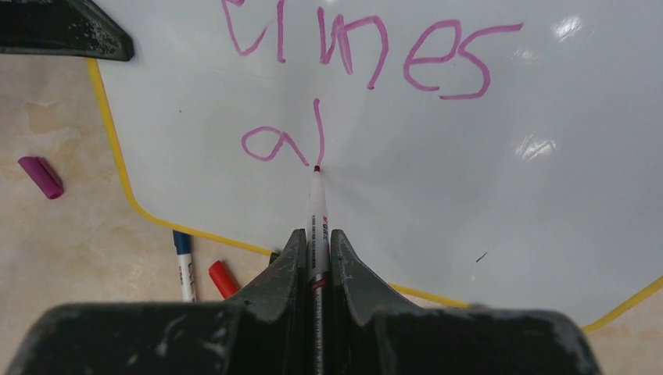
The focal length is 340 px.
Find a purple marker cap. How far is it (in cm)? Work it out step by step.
Location: (35, 166)
Edge pixels: (27, 156), (60, 196)
Size in the image = sqrt((60 - 27)**2 + (196 - 156)**2) = 52 px
Physical size ~ 4.3 cm
Distance = focal length * physical size / size in the image = 340 * 4.3 / 52 = 28.1 cm
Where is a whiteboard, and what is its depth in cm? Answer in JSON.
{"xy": [482, 137], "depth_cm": 16.4}
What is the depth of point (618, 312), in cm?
22.2
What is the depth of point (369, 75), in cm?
15.7
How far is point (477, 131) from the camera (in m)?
0.163
